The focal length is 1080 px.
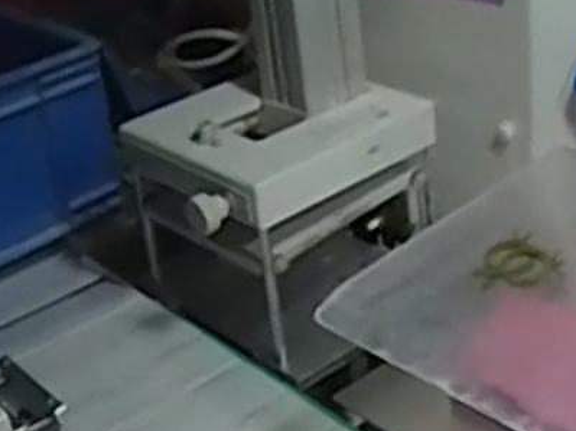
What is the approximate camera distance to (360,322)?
44.6 centimetres

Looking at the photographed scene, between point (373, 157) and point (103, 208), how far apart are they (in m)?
0.25

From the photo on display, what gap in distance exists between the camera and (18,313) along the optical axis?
67.6cm

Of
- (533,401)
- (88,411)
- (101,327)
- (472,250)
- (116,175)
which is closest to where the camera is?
(533,401)

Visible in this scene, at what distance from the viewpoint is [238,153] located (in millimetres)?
572

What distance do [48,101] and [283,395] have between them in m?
0.26

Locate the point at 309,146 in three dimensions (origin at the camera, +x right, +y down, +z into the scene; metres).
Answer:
(0.011, -0.036, 0.565)

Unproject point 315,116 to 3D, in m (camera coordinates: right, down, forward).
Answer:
(0.015, -0.055, 0.591)

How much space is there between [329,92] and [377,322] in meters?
0.19

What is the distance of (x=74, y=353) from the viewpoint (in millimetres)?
605

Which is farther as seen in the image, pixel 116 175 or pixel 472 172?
pixel 116 175

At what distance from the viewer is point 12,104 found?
2.203ft

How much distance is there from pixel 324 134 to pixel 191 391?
0.15 meters

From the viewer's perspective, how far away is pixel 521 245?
0.46 meters

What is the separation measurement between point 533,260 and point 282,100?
7.97 inches

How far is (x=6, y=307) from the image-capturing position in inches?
27.00

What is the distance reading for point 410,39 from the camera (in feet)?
2.00

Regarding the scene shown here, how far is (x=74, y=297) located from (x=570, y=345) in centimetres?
36.2

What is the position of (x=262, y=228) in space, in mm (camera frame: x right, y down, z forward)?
(-13, 6, 539)

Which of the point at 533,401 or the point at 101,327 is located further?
the point at 101,327

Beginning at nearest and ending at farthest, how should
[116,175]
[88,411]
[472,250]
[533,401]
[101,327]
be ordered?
[533,401]
[472,250]
[88,411]
[101,327]
[116,175]

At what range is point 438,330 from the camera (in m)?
0.43

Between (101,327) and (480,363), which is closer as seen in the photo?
(480,363)
